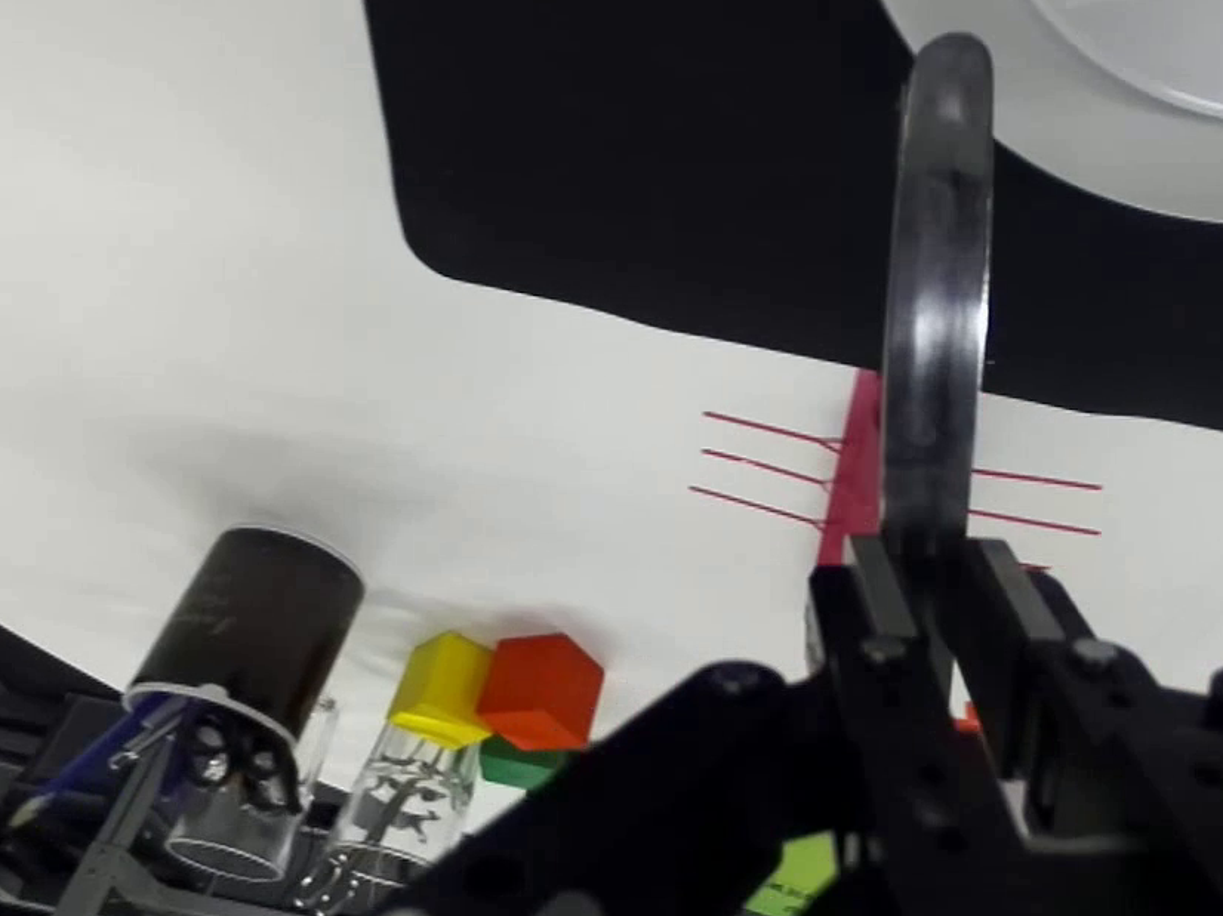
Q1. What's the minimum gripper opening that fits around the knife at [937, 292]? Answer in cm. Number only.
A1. 1.6

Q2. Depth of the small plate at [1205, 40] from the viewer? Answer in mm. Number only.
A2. 242

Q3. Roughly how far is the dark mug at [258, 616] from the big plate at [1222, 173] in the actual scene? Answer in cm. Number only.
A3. 48.3

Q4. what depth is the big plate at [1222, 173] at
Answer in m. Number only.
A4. 0.271

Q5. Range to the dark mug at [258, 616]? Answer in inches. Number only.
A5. 20.8

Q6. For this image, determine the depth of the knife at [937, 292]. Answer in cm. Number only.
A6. 15.8

